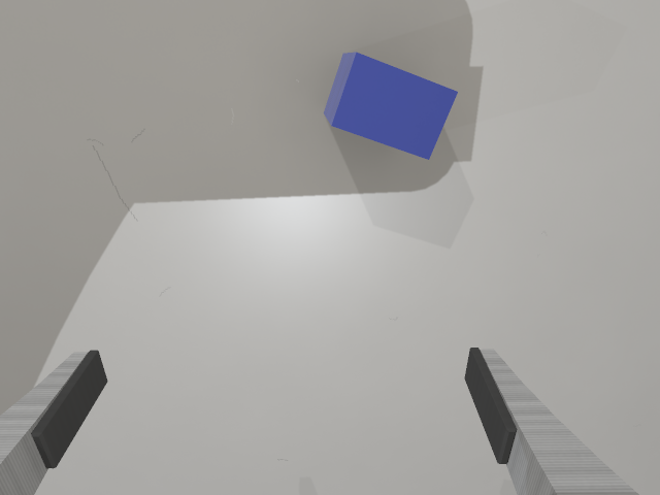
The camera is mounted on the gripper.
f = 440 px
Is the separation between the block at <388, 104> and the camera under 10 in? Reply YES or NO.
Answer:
YES
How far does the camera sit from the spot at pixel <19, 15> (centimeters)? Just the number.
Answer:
16.3
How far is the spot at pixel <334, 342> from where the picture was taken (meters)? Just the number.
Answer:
0.232
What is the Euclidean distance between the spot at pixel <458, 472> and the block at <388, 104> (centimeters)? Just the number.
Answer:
23.8
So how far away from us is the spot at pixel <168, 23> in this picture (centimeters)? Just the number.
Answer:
16.8
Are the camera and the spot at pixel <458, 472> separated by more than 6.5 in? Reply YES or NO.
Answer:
YES
